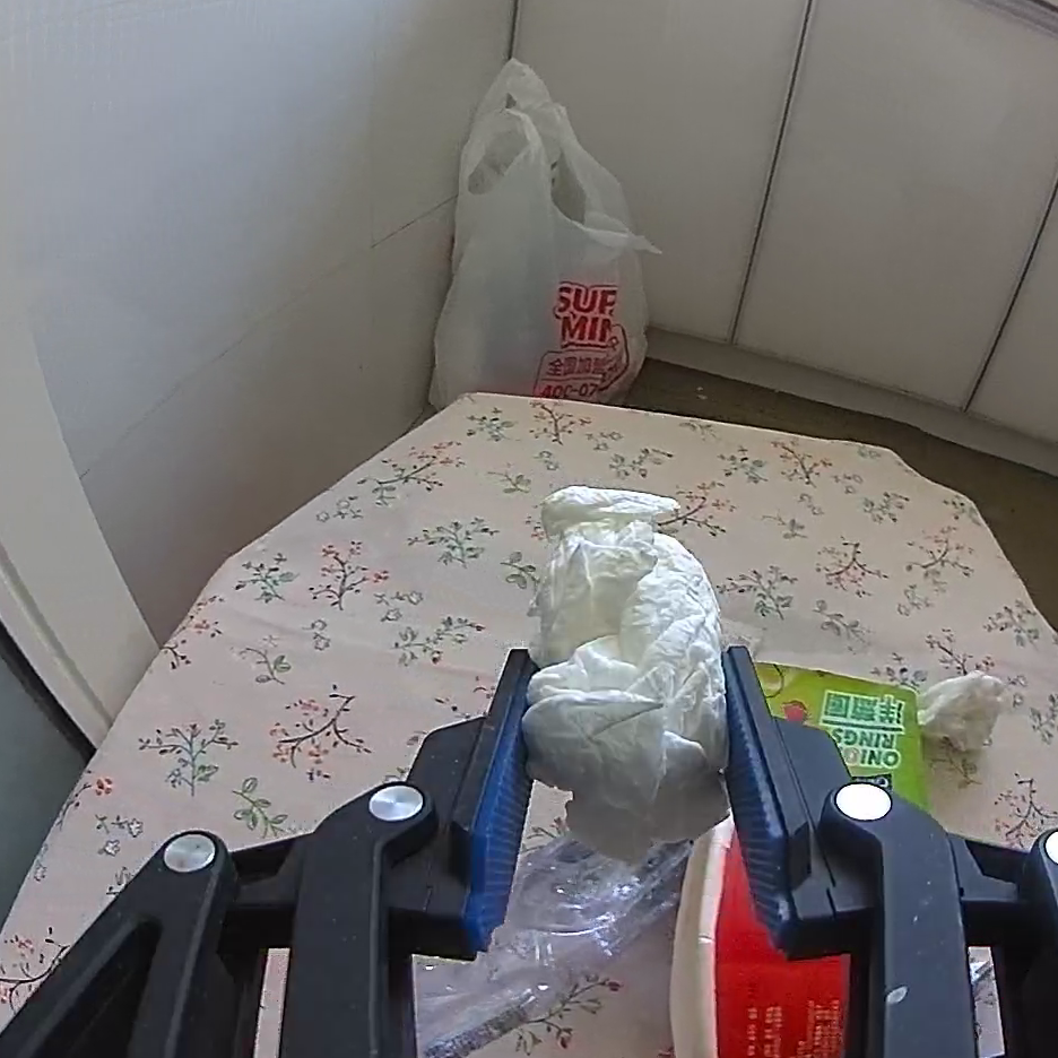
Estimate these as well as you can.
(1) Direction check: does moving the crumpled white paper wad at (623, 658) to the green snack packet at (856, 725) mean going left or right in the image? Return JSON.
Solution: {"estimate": "right"}
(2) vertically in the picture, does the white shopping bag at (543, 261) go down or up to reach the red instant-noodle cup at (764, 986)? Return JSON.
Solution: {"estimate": "down"}
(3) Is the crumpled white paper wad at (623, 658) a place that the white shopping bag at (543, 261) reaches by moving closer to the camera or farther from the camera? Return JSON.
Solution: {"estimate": "closer"}
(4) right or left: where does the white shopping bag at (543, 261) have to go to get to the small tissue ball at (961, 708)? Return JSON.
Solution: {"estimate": "right"}
